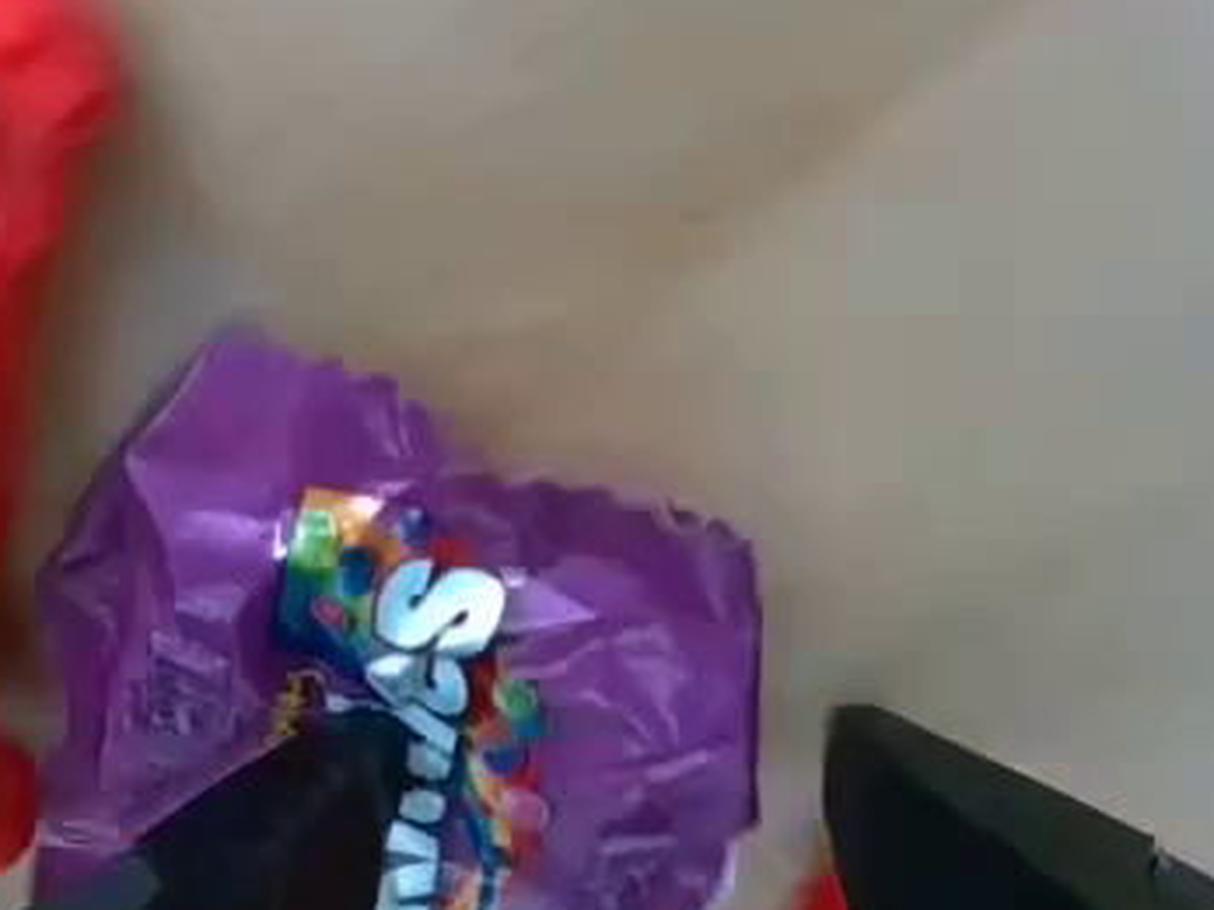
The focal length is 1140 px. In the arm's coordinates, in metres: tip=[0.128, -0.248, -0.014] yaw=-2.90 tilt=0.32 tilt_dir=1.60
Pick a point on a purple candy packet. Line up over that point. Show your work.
Purple candy packet: at (425, 747)
Spot straight below the gripper: (623, 761)
Error right in the picture ≈ -0.017 m
Error up in the picture ≈ 0.008 m
Picture right, in the arm's axes = (cos(yaw), sin(yaw)) = (cos(-2.90), sin(-2.90)) = (-0.971, -0.239)
Picture up, in the arm's axes = (-sin(yaw), cos(yaw)) = (0.239, -0.971)
Move = error right × picture right + error up × picture up = -0.017 × (-0.971, -0.239) + 0.008 × (0.239, -0.971) = (0.018, -0.004) m
New position = tip + move = (0.128, -0.248) + (0.018, -0.004) = (0.146, -0.252) m
Length of the move = √(0.018² + (-0.004)²) = 0.018 m
Lined up to begin with (within 0.02 m)? 0.018 < 0.02, so yes
